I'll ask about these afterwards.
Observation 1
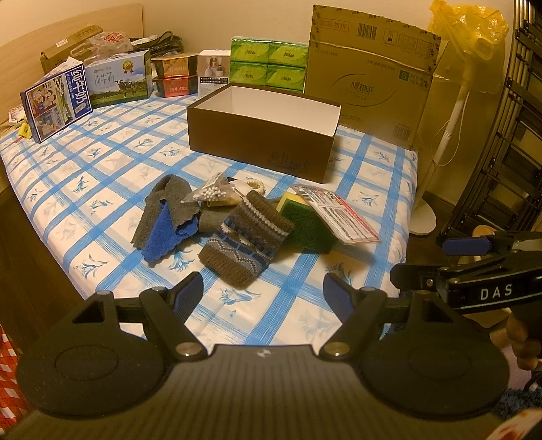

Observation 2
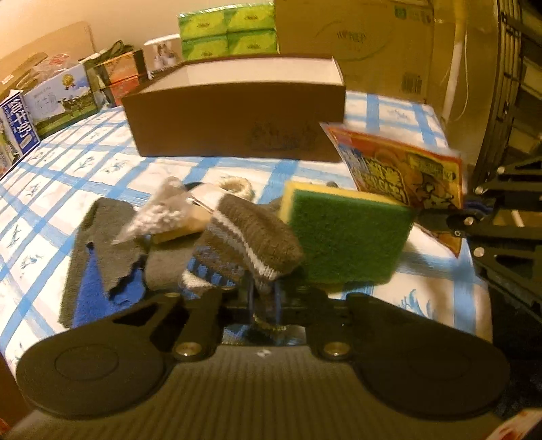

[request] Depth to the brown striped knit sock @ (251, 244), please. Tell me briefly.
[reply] 0.141m or so.
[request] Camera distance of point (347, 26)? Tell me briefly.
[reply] Looks like 0.456m.
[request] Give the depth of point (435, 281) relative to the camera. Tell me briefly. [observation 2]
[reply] Maybe 0.201m.
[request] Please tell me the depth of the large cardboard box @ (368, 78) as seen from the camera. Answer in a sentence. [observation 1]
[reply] The large cardboard box @ (368, 78) sits about 0.642m away.
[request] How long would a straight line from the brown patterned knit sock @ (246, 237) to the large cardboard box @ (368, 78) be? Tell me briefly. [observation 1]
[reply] 0.625m
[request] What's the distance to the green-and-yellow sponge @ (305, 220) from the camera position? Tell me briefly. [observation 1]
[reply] About 0.370m.
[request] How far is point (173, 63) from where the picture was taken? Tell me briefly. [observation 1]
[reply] Roughly 0.817m from the viewpoint.
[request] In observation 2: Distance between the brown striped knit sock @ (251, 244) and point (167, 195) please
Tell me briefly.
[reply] Best guess: 0.109m.
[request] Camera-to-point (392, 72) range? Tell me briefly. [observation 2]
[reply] 0.497m, roughly.
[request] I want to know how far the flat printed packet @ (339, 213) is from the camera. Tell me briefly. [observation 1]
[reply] Roughly 0.383m from the viewpoint.
